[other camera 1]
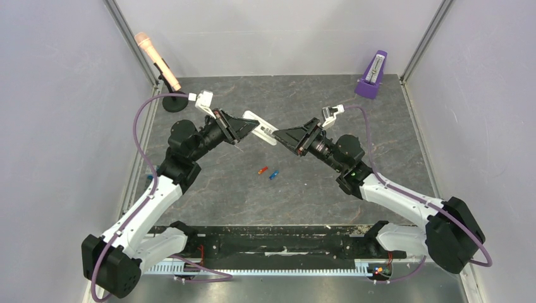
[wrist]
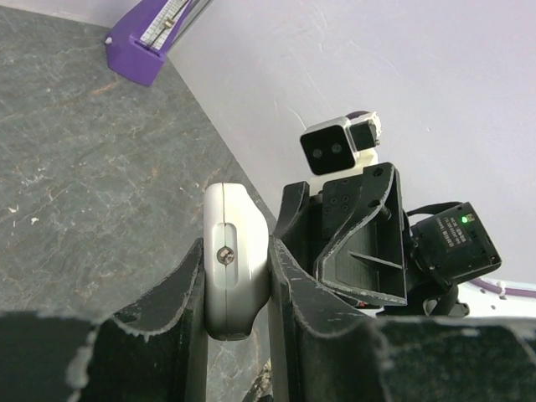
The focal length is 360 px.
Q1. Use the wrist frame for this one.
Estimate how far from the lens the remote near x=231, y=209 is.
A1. 4.2 inches

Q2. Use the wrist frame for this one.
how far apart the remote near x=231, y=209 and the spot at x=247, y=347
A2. 20.4 inches

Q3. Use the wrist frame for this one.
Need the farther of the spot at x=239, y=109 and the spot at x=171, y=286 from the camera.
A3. the spot at x=239, y=109

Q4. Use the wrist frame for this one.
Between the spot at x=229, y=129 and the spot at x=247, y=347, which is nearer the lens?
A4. the spot at x=247, y=347

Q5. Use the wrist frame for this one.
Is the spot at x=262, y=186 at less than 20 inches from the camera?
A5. no

